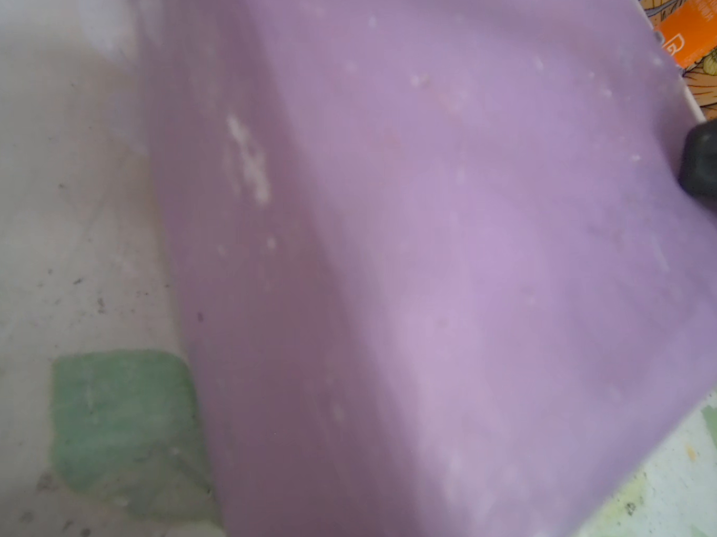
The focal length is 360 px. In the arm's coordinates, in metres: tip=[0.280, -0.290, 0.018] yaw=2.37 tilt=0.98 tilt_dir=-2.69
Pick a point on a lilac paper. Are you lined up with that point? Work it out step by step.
Lilac paper: at (322, 85)
Where the gripper would land if lowered straight down: (355, 482)
Offset right in the image ≈ -0.040 m
Offset up in the image ≈ 0.040 m
Image right, in the arm's axes = (cos(yaw), sin(yaw)) = (cos(2.37), sin(2.37)) = (-0.717, 0.697)
Image up, in the arm's axes = (-sin(yaw), cos(yaw)) = (-0.697, -0.717)
Move = offset right * image right + offset up * image up = -0.040 * (-0.717, 0.697) + 0.040 * (-0.697, -0.717) = (0.001, -0.057) m
New position = tip + move = (0.280, -0.290) + (0.001, -0.057) = (0.281, -0.347) m
Distance to move = sqrt(0.001^2 + (-0.057)^2) = 0.057 m
Lined up (within 0.02 m)? 0.057 >= 0.02, so no
